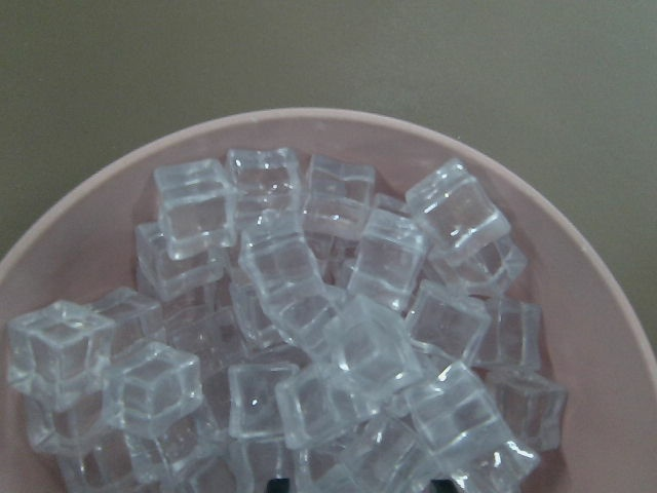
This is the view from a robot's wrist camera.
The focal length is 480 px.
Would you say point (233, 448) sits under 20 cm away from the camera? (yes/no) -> yes
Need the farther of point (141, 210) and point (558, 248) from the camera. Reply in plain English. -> The more distant is point (558, 248).
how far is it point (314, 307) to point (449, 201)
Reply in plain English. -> ~5.9 cm
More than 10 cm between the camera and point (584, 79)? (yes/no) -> yes
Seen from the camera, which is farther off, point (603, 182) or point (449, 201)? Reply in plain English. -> That's point (603, 182).
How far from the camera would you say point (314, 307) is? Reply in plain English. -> I'd estimate 16.4 cm.
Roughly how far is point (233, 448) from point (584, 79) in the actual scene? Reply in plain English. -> It's about 28.1 cm.
